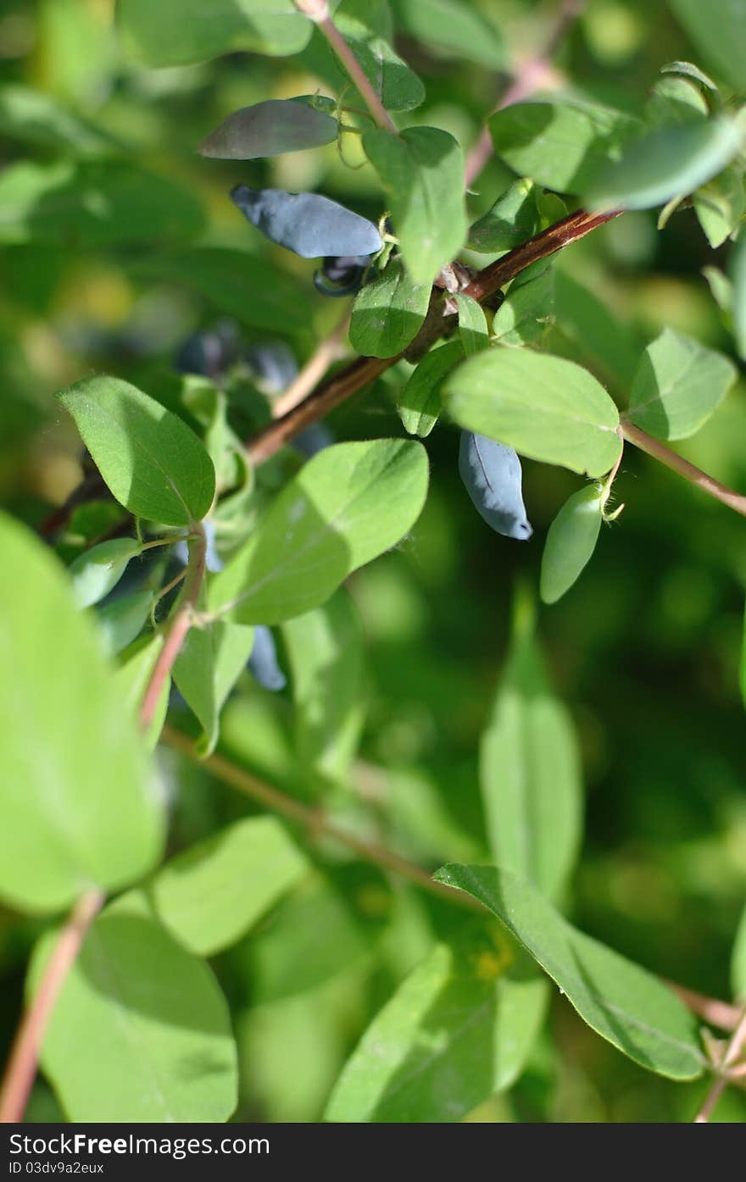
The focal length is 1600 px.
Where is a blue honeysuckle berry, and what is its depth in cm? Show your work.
Position in the image: (306, 222)
Edge pixels: (231, 199), (381, 246)
Size in the image = sqrt((381 - 231)^2 + (246 - 199)^2) = 157 px
Real size: about 2.0 cm
Depth = focal length * real size / size in the image = 1600 * 2.0 / 157 = 20.4 cm
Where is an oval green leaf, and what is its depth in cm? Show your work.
Position in the image: (592, 974)
Edge pixels: (449, 865), (703, 1068)
Size in the image = sqrt((703 - 449)^2 + (1068 - 865)^2) = 325 px
Real size: about 4.6 cm
Depth = focal length * real size / size in the image = 1600 * 4.6 / 325 = 22.6 cm
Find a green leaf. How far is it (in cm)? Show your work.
Position in the image: (532, 774)
Edge pixels: (520, 625), (544, 892)
Size in the image = sqrt((544 - 520)^2 + (892 - 625)^2) = 268 px
Real size: about 5.0 cm
Depth = focal length * real size / size in the image = 1600 * 5.0 / 268 = 29.9 cm
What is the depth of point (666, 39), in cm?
38.4
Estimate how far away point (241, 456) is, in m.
0.231
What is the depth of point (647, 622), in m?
0.402
